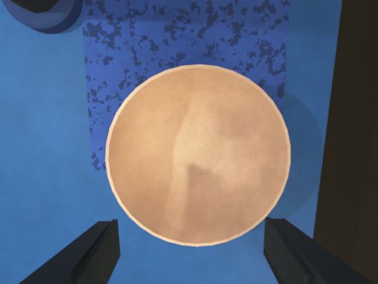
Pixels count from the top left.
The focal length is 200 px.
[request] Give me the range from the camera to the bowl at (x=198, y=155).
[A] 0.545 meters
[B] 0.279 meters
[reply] B
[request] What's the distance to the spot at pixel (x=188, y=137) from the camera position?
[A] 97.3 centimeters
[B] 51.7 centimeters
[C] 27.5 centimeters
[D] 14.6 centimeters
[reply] C
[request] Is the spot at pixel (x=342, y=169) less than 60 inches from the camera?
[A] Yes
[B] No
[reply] A
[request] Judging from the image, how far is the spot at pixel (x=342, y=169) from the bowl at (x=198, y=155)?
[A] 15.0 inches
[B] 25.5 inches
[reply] B
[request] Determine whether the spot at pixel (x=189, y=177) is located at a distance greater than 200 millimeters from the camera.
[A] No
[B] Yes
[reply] B
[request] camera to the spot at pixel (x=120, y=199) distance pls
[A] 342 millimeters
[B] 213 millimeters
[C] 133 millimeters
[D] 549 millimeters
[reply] B
